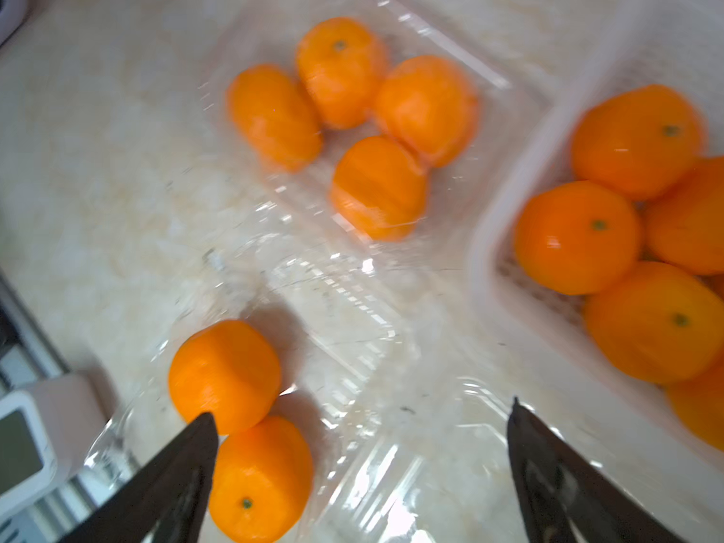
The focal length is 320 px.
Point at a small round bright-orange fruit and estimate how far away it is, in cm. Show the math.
Location: (341, 59)
Endpoints: (307, 90), (386, 50)
Apparent span = sqrt((386 - 307)^2 + (90 - 50)^2) = 89 px
Actual span: about 6.6 cm
Depth = focal length * actual span / apparent span = 320 * 6.6 / 89 = 23.7 cm
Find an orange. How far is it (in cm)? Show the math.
Location: (226, 372)
Endpoints: (201, 331), (249, 427)
Apparent span = sqrt((249 - 201)^2 + (427 - 331)^2) = 107 px
Actual span: about 7.1 cm
Depth = focal length * actual span / apparent span = 320 * 7.1 / 107 = 21.2 cm
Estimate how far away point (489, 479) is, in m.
0.260
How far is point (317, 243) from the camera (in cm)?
28.3
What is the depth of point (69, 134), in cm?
30.5
